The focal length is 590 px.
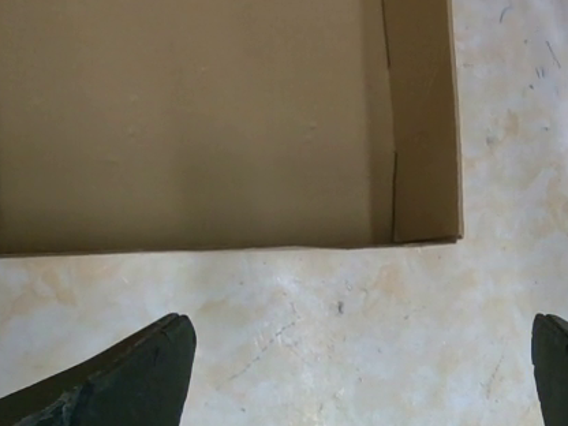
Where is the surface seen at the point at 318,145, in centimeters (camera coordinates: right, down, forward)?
(2.3, -4.1, 36.9)

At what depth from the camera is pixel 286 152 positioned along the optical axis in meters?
0.361

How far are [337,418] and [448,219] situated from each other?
0.138 m

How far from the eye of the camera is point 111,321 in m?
0.315

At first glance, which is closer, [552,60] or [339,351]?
[339,351]

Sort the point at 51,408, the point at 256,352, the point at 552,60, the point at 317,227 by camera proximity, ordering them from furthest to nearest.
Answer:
the point at 552,60, the point at 317,227, the point at 256,352, the point at 51,408

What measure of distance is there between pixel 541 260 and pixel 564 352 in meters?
0.336

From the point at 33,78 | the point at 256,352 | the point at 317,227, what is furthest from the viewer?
the point at 317,227

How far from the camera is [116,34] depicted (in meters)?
0.335

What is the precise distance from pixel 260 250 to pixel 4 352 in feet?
0.452

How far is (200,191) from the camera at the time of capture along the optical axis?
33.9 centimetres

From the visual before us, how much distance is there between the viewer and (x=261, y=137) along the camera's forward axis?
356 mm

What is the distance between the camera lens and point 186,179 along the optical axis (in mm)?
337

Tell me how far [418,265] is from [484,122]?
0.121 metres

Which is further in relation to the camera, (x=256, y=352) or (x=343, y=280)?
(x=343, y=280)

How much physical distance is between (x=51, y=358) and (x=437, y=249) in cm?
24.1

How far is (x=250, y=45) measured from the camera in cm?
36.1

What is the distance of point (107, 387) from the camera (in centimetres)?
10.2

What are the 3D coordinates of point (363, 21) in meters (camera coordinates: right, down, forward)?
(0.053, -0.125, 0.392)

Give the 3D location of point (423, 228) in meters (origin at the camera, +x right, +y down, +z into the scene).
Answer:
(0.085, 0.010, 0.352)

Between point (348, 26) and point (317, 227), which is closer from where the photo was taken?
point (317, 227)

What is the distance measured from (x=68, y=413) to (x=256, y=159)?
27.1cm

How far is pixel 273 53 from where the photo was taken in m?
0.366
